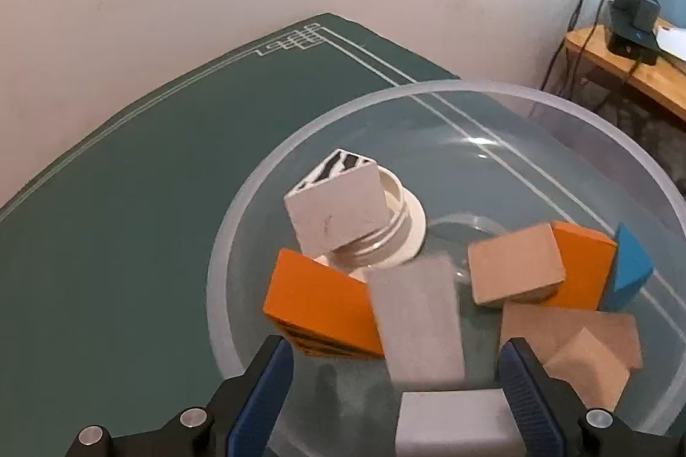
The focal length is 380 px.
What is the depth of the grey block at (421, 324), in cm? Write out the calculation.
True size ≈ 3.2 cm
Edges: (378, 331), (461, 318)
Size in the image = √((461 - 378)² + (331 - 318)²) = 84 px
Depth = focal length × true size / size in the image = 380 × 3.2 / 84 = 14.5 cm
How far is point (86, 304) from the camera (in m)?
0.19
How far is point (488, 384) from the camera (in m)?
0.14
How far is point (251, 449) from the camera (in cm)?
7.3
